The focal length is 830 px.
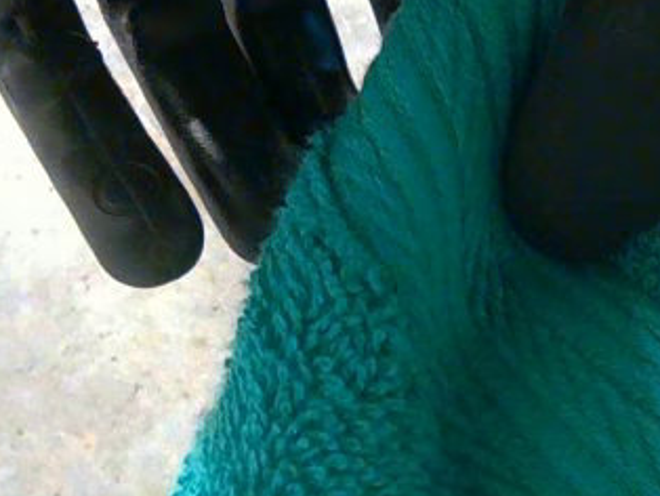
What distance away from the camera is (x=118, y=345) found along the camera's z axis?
2.335ft

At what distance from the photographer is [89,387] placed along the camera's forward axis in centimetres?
69.9

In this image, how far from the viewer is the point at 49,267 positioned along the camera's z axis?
0.73 meters

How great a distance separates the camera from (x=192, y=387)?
70.1 centimetres

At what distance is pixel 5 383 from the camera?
0.70m

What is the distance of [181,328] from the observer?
71.8 cm
